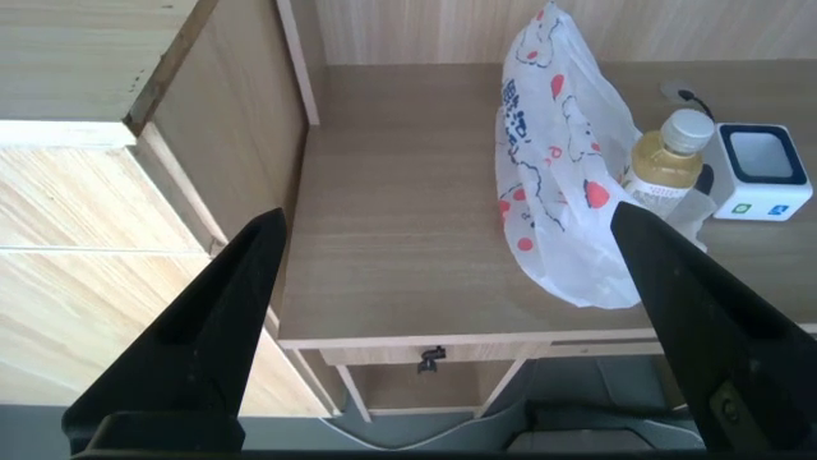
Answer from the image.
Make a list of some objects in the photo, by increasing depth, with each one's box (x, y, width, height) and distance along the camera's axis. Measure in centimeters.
- wooden cabinet: [0, 0, 345, 417]; 26.8 cm
- bottle with white cap: [622, 109, 93, 109]; 39.3 cm
- white plastic bag: [497, 3, 217, 306]; 42.1 cm
- wooden cabinet: [278, 0, 539, 417]; 48.6 cm
- white square device: [703, 123, 110, 98]; 50.0 cm

